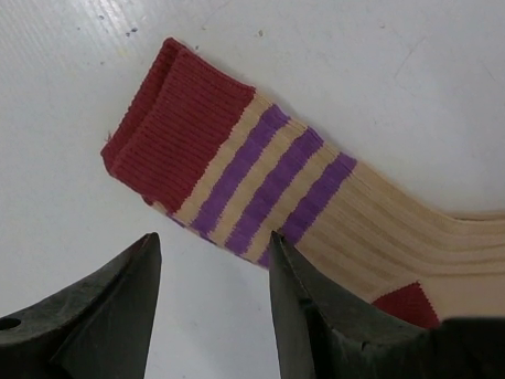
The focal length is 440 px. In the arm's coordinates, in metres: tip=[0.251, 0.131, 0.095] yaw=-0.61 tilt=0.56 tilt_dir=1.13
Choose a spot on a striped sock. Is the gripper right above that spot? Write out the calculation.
Striped sock: at (211, 153)
Spot straight below the gripper: (235, 178)
Error right in the picture ≈ -0.012 m
Error up in the picture ≈ 0.014 m
Picture right, in the arm's axes = (cos(yaw), sin(yaw)) = (cos(-0.61), sin(-0.61)) = (0.820, -0.573)
Picture up, in the arm's axes = (-sin(yaw), cos(yaw)) = (0.573, 0.820)
Move = error right × picture right + error up × picture up = -0.012 × (0.820, -0.573) + 0.014 × (0.573, 0.820) = (-0.002, 0.018) m
New position = tip + move = (0.251, 0.131) + (-0.002, 0.018) = (0.249, 0.149) m
Length of the move = √((-0.002)² + 0.018²) = 0.018 m
Lined up (within 0.02 m)? 0.018 < 0.02, so yes
